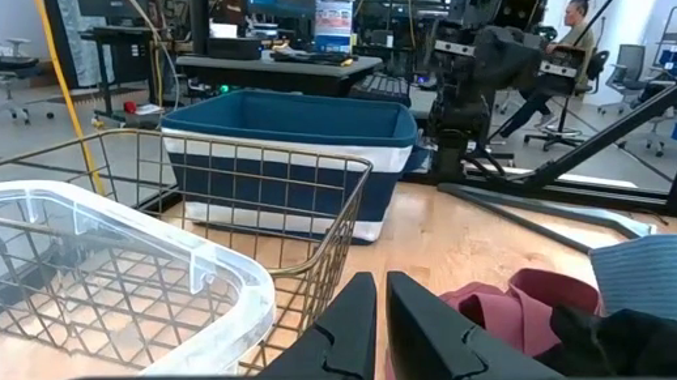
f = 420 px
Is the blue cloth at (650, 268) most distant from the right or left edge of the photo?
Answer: left
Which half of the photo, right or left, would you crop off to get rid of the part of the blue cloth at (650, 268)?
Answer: right
